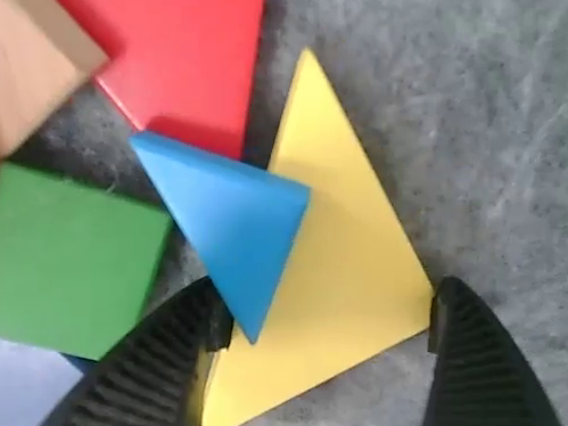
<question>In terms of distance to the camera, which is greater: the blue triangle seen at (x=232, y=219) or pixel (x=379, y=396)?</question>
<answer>Pixel (x=379, y=396)</answer>
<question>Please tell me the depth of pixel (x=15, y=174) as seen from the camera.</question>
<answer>Roughly 10.4 cm</answer>
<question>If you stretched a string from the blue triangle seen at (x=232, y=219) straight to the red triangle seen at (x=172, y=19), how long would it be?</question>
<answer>Roughly 3.9 cm</answer>
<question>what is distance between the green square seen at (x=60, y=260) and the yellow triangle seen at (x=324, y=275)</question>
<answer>Roughly 5.7 cm</answer>
